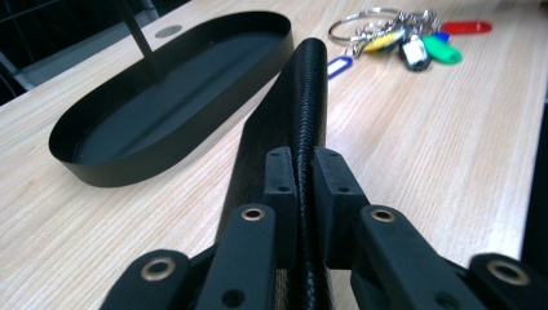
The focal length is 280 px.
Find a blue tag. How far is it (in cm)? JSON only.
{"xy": [341, 62], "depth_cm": 29.8}
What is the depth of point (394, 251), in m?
0.058
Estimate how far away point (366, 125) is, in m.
0.229
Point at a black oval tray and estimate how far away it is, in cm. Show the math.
Pixel: (132, 128)
Opposite edges: (69, 168), (290, 27)
Span in pixels = √((290 - 69)² + (168 - 27)²) = 262 px
Real span ≈ 27.9 cm
Distance = focal length × real span / span in pixels = 280 × 27.9 / 262 = 29.8 cm
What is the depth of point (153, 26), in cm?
53.4
